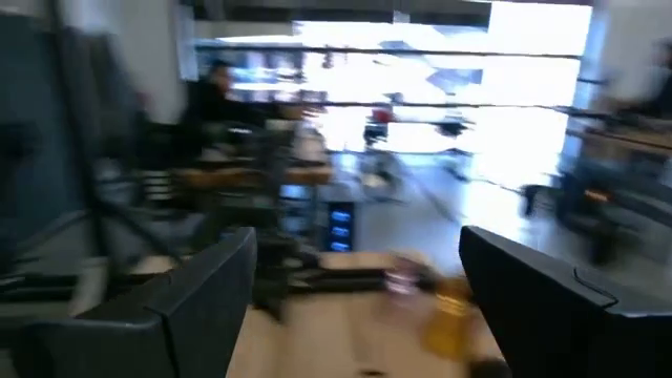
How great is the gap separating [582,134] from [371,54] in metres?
2.434

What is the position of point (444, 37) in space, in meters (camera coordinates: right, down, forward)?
(1.272, -1.733, 3.945)

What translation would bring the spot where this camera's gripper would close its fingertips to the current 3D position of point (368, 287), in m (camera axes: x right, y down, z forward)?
(0.067, 0.220, 0.698)

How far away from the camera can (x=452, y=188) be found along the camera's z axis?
4.255 metres

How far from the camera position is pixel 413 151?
430.9 centimetres

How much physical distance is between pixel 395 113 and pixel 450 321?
3.945 meters

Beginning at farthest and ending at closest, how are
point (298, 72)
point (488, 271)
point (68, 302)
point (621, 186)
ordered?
point (298, 72) > point (621, 186) > point (68, 302) > point (488, 271)

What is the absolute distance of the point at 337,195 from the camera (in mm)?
2580

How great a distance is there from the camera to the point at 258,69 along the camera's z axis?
3895 mm

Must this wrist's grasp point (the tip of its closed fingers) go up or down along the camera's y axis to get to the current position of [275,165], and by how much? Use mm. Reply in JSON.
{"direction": "up", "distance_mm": 63}

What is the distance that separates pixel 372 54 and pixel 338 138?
1.052 metres

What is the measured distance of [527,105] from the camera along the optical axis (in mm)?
4055

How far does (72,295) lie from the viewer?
29.76 inches

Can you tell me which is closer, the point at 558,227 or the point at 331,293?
the point at 331,293

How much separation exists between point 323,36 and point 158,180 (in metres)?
2.745

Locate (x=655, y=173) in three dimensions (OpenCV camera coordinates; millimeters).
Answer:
(2734, -105, 2873)

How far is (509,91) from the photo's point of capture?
13.281 feet

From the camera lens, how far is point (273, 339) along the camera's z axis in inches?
25.46

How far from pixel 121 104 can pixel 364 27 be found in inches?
103.99

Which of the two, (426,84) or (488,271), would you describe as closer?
(488,271)

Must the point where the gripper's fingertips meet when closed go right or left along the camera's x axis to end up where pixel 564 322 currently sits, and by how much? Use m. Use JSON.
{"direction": "right", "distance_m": 0.034}

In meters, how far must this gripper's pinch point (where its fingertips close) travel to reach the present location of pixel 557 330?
0.054

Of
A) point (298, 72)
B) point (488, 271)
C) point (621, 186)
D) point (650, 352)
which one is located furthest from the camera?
point (298, 72)

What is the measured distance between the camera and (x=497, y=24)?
3883 millimetres

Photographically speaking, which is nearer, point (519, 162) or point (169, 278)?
point (169, 278)

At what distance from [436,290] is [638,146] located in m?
3.283

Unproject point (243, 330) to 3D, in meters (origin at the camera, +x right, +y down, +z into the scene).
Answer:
(-0.181, 0.283, 0.668)
